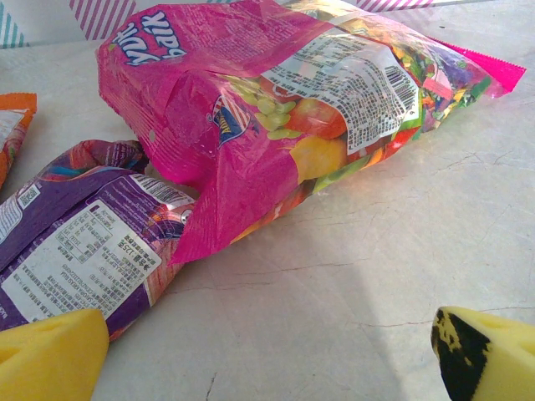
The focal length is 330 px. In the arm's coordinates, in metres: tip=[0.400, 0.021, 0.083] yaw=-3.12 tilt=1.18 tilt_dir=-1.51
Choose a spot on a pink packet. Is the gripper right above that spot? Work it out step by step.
Pink packet: at (276, 109)
Where the gripper would land: (284, 383)
Offset right in the image ≈ 0.005 m (measured in the arm's xy plane; from this camera angle, the point appears left of the landing spot)
Offset up in the image ≈ 0.124 m
Image right, in the arm's axes = (cos(yaw), sin(yaw)) = (cos(-3.12), sin(-3.12)) = (-1.000, -0.022)
Image up, in the arm's axes = (-sin(yaw), cos(yaw)) = (0.022, -1.000)
Move = offset right × image right + offset up × image up = 0.005 × (-1.000, -0.022) + 0.124 × (0.022, -1.000) = (-0.002, -0.124) m
Target = tip + move = (0.400, 0.021) + (-0.002, -0.124) = (0.398, -0.103) m
Length of the move = √((-0.002)² + (-0.124)²) = 0.124 m
Lined up (within 0.02 m)? 0.124 ≥ 0.02, so no
